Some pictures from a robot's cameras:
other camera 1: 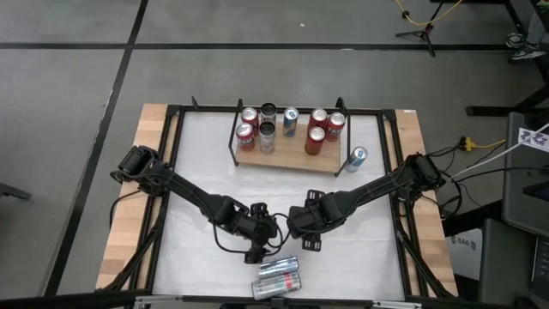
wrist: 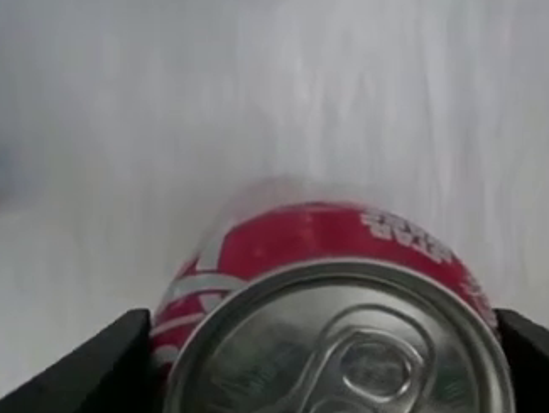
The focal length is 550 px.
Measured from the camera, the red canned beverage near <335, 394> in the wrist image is 8.4 cm away.
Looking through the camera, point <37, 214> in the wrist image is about 19.5 cm away.
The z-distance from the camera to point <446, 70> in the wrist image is 19.7 cm.
